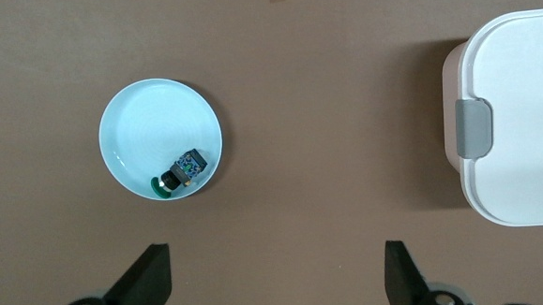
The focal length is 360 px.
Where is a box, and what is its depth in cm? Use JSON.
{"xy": [535, 126], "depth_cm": 38.5}
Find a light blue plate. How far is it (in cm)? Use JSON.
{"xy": [141, 128], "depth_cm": 55.5}
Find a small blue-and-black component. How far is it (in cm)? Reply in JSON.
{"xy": [183, 171], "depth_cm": 53.0}
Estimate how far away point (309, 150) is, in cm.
55.3
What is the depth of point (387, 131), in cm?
54.6
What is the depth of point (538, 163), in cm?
39.1
